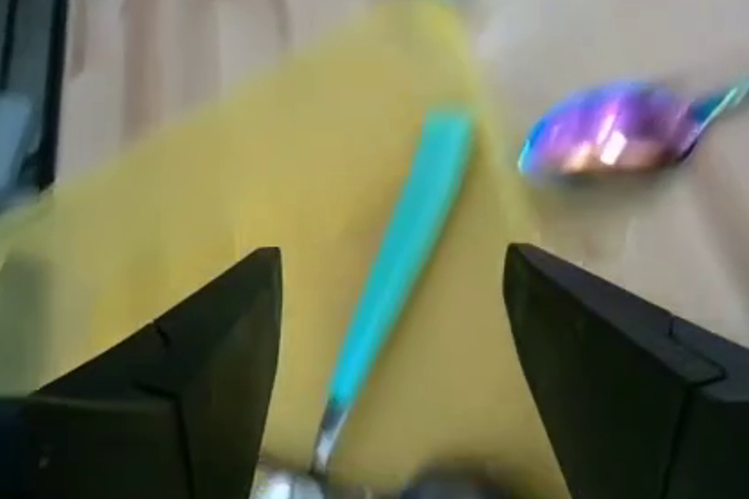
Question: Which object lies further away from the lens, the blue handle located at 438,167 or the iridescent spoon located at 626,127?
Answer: the blue handle

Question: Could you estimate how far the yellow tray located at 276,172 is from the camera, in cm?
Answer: around 26.8 centimetres

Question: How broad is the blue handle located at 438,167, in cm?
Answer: around 1.7 centimetres

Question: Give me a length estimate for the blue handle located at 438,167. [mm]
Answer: around 116 millimetres

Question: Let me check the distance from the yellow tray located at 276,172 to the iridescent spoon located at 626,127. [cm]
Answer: around 15.0 centimetres

